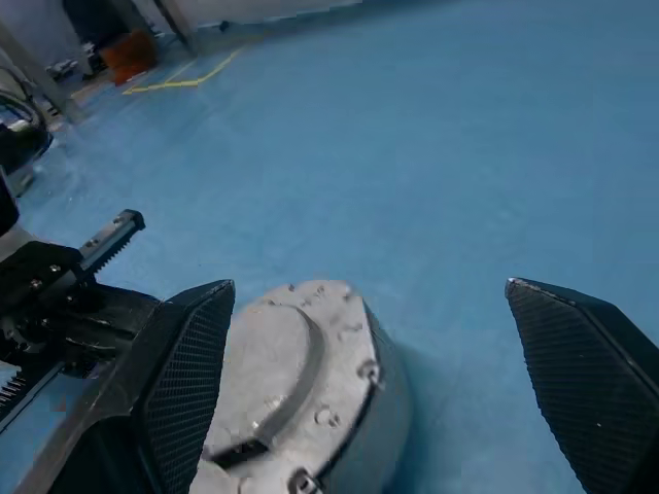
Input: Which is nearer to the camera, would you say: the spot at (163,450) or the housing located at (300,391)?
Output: spot at (163,450)
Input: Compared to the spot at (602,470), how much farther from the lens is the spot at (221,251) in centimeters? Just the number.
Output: 25.8
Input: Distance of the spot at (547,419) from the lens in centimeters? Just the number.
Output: 8.3
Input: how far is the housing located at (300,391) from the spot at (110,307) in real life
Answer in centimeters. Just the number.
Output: 9.5
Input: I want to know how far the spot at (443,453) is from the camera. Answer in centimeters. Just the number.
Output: 16.2
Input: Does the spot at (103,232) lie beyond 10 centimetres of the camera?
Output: Yes.
